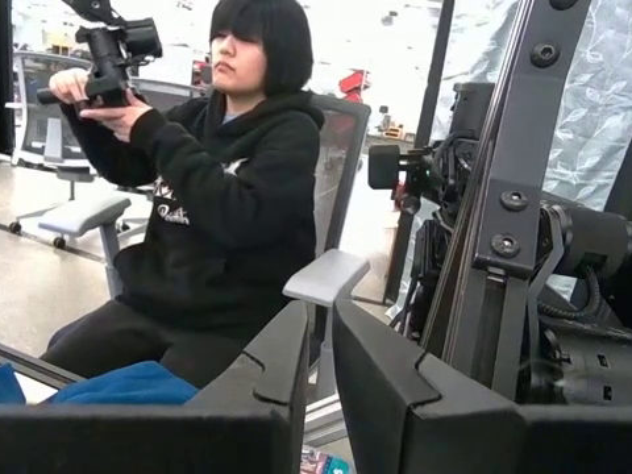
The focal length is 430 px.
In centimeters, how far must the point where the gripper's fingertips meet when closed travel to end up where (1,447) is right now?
8.2

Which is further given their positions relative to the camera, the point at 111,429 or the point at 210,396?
the point at 210,396

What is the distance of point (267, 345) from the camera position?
77 mm

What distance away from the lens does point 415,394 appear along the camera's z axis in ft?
0.203

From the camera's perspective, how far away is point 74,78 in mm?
556

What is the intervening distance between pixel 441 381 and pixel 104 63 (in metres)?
0.630

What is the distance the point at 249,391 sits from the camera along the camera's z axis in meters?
0.060

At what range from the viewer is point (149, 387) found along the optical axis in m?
0.283

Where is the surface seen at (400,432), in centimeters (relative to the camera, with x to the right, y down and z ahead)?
(1.2, 2.9, 6.3)

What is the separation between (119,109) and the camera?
0.575 m

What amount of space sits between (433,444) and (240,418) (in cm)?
3.0

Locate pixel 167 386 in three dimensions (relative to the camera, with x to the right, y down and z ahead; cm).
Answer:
(-10.3, 10.4, 28.7)

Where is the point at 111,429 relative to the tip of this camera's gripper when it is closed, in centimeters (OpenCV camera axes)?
(-1.8, -0.4, -7.7)

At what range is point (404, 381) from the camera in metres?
0.066

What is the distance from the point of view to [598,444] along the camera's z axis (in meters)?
0.037

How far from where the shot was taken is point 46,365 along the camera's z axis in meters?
0.330

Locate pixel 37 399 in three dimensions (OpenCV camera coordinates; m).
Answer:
(-0.205, 0.120, 0.294)

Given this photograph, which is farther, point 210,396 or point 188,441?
point 210,396

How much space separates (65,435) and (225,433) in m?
0.013

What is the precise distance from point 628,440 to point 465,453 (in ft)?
0.049

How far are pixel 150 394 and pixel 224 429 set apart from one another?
274 mm

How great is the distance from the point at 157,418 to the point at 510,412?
31 millimetres
